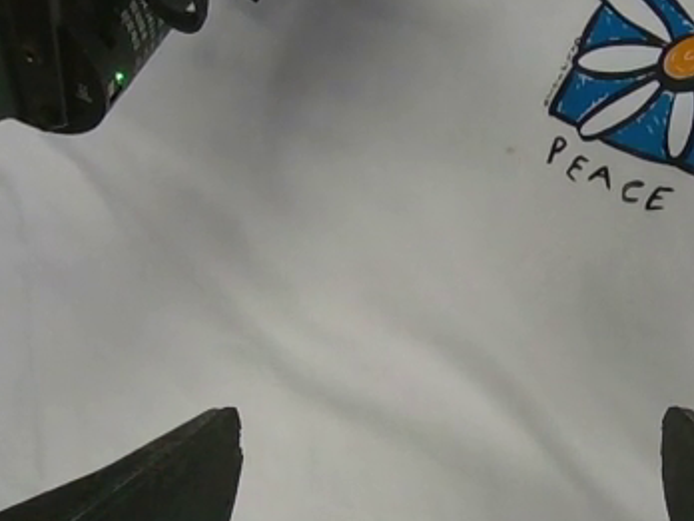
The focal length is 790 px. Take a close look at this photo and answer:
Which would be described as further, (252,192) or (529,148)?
(252,192)

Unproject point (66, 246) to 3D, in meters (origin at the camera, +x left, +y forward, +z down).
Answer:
(0.139, 0.418, -0.006)

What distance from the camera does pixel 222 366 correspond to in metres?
0.350

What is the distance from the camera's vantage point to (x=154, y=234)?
38.4 centimetres

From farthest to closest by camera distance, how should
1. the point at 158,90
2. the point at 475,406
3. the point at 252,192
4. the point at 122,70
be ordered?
the point at 158,90, the point at 252,192, the point at 475,406, the point at 122,70

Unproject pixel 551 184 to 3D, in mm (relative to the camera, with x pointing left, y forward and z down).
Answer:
(-73, 277, -27)

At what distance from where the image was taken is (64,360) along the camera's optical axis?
0.407 metres

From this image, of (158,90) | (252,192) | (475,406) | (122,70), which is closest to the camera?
(122,70)

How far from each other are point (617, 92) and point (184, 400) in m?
0.225

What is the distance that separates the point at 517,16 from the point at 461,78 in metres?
0.031

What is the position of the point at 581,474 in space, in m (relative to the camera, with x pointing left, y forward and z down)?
(-0.079, 0.252, 0.072)

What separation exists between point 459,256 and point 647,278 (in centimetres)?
7.1

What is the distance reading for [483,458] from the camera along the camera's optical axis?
0.273m

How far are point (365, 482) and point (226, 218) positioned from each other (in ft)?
0.440

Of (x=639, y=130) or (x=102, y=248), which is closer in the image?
(x=639, y=130)

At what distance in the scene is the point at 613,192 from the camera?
26.3 centimetres

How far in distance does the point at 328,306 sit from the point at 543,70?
0.407 ft

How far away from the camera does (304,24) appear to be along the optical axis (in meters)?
0.354

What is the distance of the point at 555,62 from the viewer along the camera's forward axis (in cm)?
28.4

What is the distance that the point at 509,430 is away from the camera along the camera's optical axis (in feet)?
0.885

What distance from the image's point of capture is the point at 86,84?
0.218m

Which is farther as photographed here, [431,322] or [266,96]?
[266,96]

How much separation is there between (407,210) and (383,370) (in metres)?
0.063
